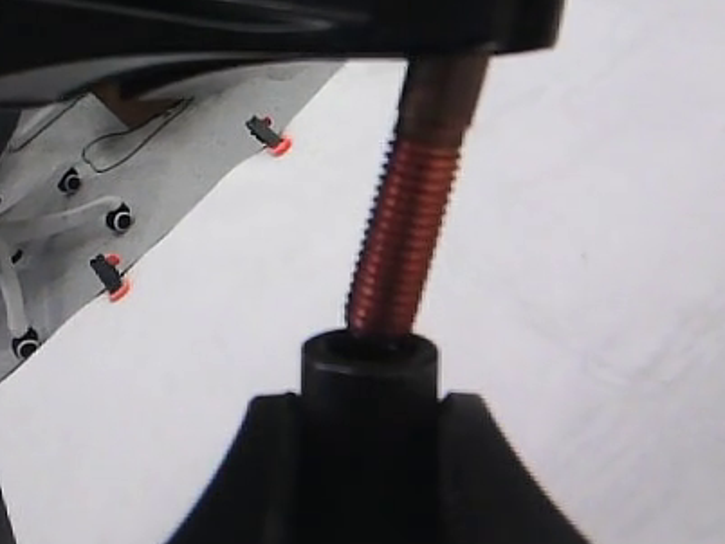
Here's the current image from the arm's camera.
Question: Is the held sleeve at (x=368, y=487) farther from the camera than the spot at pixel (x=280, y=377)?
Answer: no

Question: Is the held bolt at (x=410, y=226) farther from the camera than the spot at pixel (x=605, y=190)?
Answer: no

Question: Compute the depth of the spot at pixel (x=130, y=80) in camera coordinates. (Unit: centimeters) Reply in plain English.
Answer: The camera is separated from the spot at pixel (x=130, y=80) by 11.8 centimeters.

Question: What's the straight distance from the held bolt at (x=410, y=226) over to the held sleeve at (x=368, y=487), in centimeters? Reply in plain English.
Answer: The distance separating the held bolt at (x=410, y=226) and the held sleeve at (x=368, y=487) is roughly 3.1 centimeters.

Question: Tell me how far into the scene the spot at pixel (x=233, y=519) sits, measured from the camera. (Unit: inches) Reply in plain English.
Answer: Along the camera's viewing axis, the spot at pixel (x=233, y=519) is 3.5 inches out.

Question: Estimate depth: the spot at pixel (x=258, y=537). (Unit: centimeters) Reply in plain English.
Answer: The camera sees the spot at pixel (x=258, y=537) at a depth of 8.6 centimeters.

